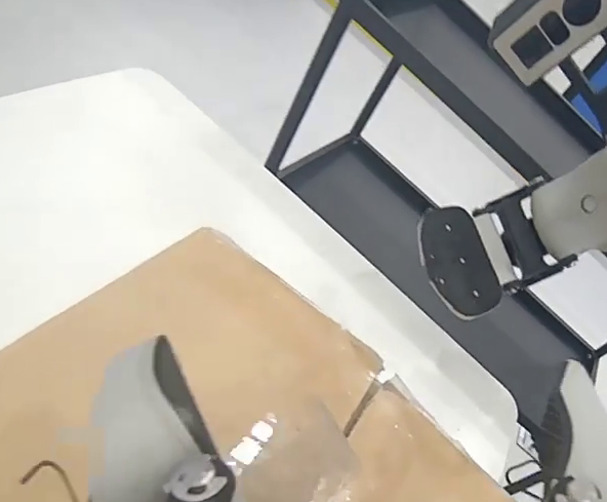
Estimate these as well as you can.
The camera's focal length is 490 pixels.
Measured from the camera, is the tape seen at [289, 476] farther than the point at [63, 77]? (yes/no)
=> No.
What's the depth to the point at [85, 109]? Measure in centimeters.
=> 54.9 centimeters from the camera.
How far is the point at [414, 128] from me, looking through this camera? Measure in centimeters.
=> It's 247.4 centimeters away.
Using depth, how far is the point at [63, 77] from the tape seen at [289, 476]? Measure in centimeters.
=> Approximately 162.8 centimeters.
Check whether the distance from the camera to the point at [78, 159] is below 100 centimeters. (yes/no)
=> Yes.
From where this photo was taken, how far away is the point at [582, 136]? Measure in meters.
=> Looks like 0.889 meters.
